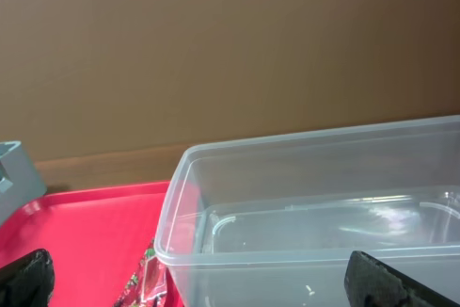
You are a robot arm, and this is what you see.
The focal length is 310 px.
the red tray near [92, 225] forward distance from tips along the gripper's pointing direction: 27.5 cm
required lateral move for the red tray near [92, 225]: left
